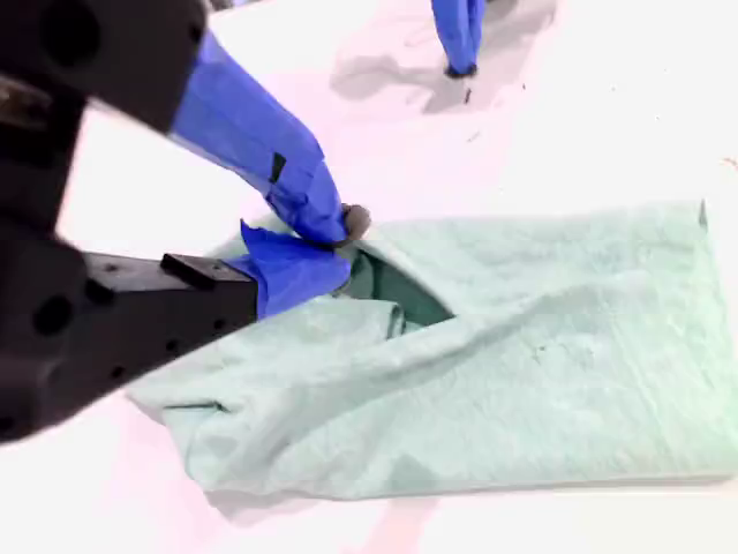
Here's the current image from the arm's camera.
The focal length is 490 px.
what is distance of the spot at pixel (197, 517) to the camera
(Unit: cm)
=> Approx. 19.2 cm.
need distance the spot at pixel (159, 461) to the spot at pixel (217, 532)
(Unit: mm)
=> Approx. 46 mm.
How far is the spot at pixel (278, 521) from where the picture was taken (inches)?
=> Approx. 7.1 in.
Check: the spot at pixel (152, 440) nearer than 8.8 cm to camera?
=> No.
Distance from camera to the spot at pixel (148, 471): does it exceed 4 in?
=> Yes.
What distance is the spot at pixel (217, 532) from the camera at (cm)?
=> Approx. 18.6 cm.
